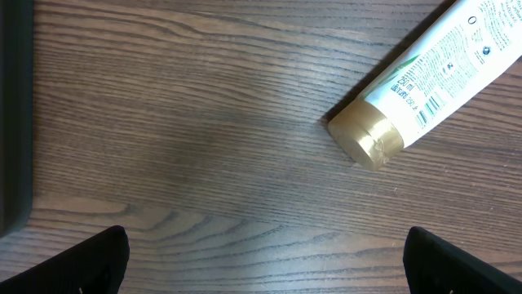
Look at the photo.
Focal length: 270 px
What is the two-direction offset between the gripper axis and the cap?
A. left: 67 mm, up: 5 mm
B. right: 67 mm, up: 5 mm

B. right: 67 mm, up: 5 mm

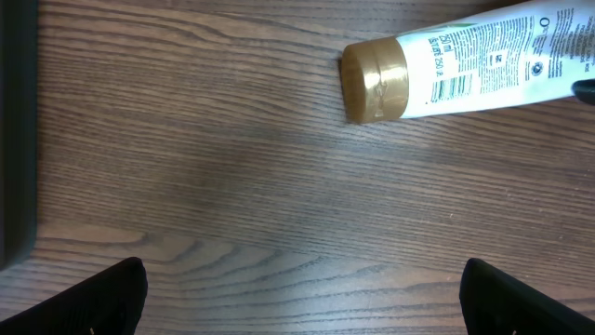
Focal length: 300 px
What is the two-direction offset between the gripper axis and the barcode?
A. left: 87 mm, up: 38 mm
B. left: 87 mm, down: 38 mm
C. right: 87 mm, down: 38 mm
D. right: 87 mm, up: 38 mm

D. right: 87 mm, up: 38 mm

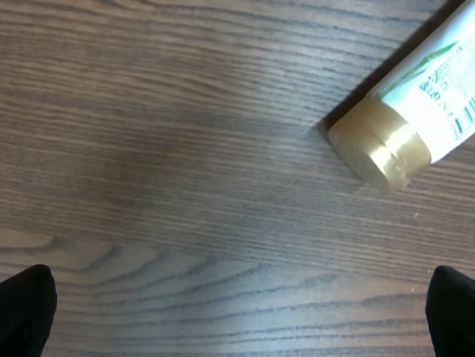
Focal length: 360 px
What is the two-direction offset between the gripper axis and the barcode?
A. right: 113 mm, up: 15 mm
B. left: 113 mm, up: 15 mm

A. right: 113 mm, up: 15 mm

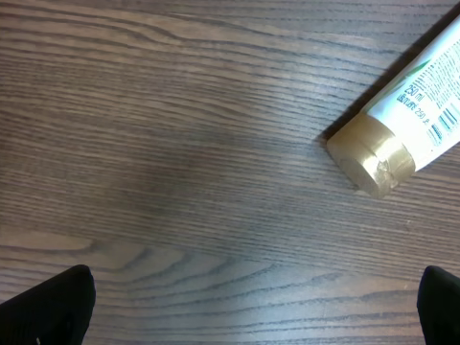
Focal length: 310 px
What is the two-direction offset between the gripper axis and the cap?
A. left: 65 mm, up: 7 mm
B. right: 65 mm, up: 7 mm

B. right: 65 mm, up: 7 mm

